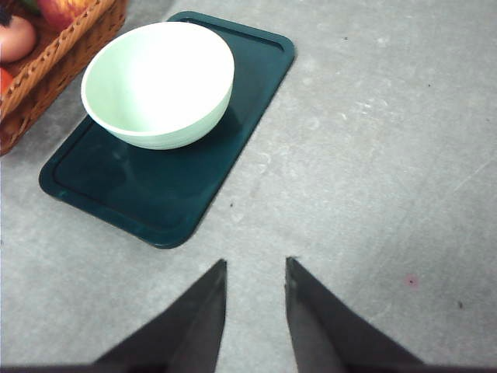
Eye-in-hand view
> Taking the camera as the origin, where is the egg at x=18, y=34? Express it as x, y, z in cm along x right, y down, z forward.
-25.5, -16.3, 37.8
